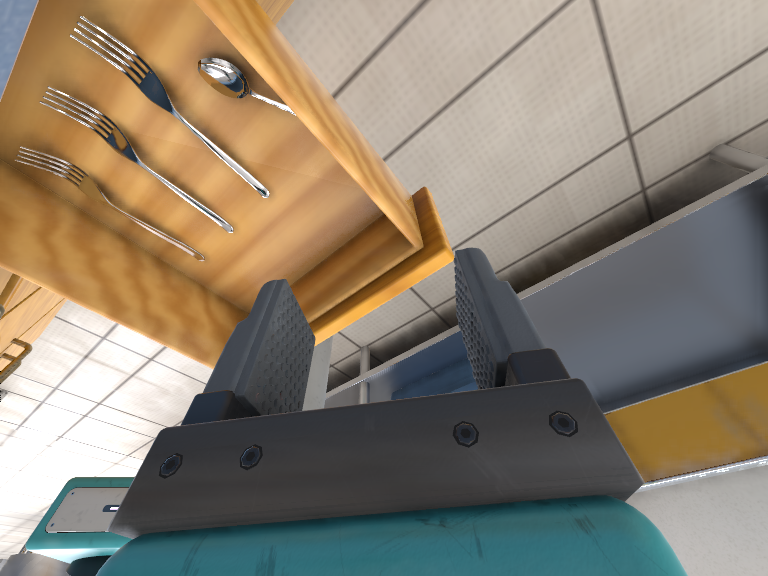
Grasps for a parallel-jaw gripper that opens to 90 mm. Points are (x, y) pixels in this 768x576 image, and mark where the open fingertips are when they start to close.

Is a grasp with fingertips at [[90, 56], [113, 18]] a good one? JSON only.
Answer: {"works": true}

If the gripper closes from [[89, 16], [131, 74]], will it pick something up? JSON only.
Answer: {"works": false, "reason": "slips"}

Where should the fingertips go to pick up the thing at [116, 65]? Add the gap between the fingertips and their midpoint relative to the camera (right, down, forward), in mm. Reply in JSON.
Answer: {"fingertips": [[94, 61], [122, 24]], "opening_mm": 47, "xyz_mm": [-245, -217, 270]}

